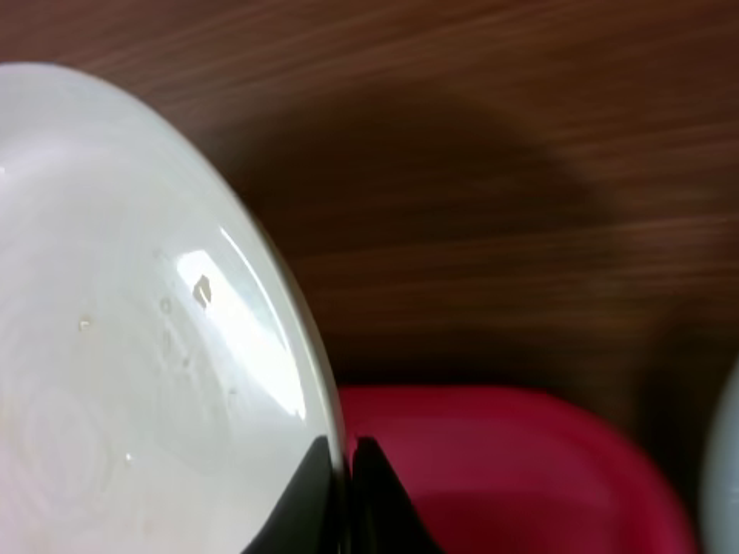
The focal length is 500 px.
(1) Is the surface at [248, 248] less than 20 centimetres out from the lens? (Y/N)
Solution: Y.
(2) How much distance lies between the surface at [120, 126] and the surface at [478, 79], point to point? Say it as you would aloud.
Solution: Ten centimetres.
(3) Is the surface at [590, 245] more in the foreground than the surface at [137, 123]? (Y/N)
Solution: N.
(4) What distance separates the surface at [478, 79] from the camera? Say it as you would aloud.
Solution: Fifteen centimetres.
